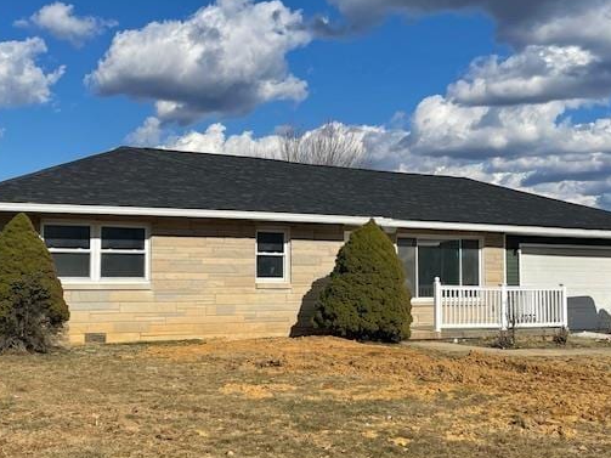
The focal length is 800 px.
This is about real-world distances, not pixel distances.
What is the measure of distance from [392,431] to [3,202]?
9.44 metres

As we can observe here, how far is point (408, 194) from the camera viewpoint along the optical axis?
2095 cm

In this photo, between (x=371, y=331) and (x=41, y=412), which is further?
(x=371, y=331)

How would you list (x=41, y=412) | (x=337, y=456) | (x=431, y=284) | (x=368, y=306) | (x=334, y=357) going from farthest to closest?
1. (x=431, y=284)
2. (x=368, y=306)
3. (x=334, y=357)
4. (x=41, y=412)
5. (x=337, y=456)

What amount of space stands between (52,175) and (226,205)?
11.7ft

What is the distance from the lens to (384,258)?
52.6ft

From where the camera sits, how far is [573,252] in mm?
21317

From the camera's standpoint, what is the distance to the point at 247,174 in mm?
19670

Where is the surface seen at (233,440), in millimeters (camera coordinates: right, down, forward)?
(-637, 1877, 7099)

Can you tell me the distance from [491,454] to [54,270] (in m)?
9.42

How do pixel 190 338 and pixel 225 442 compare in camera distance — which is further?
pixel 190 338

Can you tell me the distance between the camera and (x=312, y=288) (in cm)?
1730

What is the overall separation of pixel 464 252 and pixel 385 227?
2.61 meters

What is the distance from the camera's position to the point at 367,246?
16001 millimetres

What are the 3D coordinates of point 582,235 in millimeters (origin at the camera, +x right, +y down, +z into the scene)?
(7077, 155, 20498)

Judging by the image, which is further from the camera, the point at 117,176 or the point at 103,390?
the point at 117,176

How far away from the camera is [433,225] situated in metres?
18.3

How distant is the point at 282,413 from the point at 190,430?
121 centimetres

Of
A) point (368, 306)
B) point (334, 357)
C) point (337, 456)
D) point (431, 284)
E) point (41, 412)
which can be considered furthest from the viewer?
point (431, 284)

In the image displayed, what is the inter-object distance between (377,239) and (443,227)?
9.51ft

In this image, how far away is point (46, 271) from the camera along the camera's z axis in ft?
44.5

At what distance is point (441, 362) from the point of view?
12.4m

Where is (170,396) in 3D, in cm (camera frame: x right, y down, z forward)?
(-157, 195, 927)
